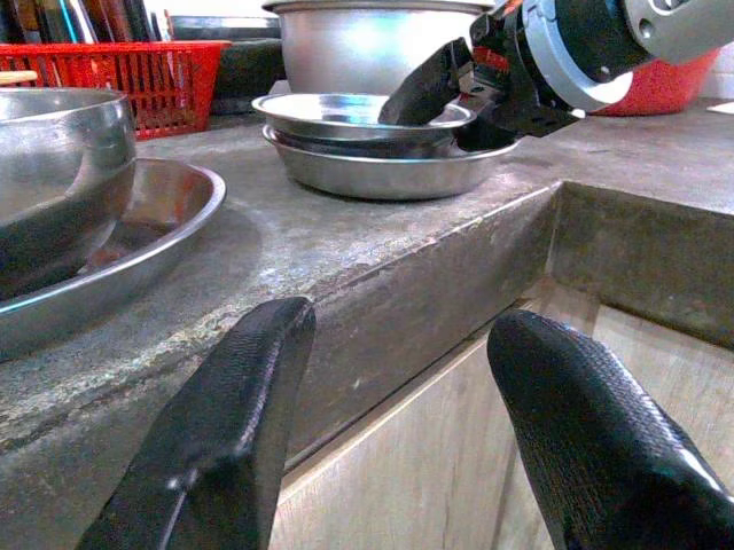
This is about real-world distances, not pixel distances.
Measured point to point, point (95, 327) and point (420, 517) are 29 centimetres apart.
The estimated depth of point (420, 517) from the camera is 36 centimetres.
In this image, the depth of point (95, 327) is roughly 16 centimetres.
